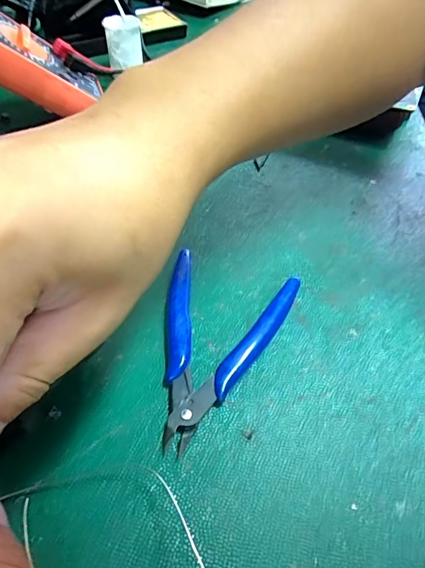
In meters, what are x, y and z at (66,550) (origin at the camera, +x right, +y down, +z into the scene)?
(-0.060, 0.110, 0.176)

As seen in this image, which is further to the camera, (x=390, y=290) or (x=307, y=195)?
(x=307, y=195)

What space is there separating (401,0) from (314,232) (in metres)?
0.141

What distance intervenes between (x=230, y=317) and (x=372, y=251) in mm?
116

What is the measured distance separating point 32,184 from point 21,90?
0.303 meters

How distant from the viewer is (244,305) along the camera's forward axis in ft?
0.865

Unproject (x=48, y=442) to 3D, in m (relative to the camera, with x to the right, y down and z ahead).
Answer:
(-0.078, 0.076, 0.204)

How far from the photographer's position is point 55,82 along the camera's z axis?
352 millimetres

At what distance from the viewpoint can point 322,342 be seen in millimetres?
247

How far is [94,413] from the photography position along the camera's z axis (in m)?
0.215

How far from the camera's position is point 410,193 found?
338mm

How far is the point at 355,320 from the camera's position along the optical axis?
0.258 meters

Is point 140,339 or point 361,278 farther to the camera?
point 361,278

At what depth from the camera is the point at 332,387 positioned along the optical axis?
0.230 m

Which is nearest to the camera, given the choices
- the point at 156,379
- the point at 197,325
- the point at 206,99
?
the point at 206,99

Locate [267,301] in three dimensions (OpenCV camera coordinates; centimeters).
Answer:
(3.4, 1.1, 26.5)

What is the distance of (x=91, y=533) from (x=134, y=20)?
1.511 ft

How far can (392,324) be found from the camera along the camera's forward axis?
257mm

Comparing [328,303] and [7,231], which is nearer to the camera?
[7,231]

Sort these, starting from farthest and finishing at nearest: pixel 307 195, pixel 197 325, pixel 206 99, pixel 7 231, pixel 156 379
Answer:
1. pixel 307 195
2. pixel 197 325
3. pixel 156 379
4. pixel 206 99
5. pixel 7 231

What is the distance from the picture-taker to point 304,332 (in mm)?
250

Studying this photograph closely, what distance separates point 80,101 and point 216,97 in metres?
0.258

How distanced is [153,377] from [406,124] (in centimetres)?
34.4
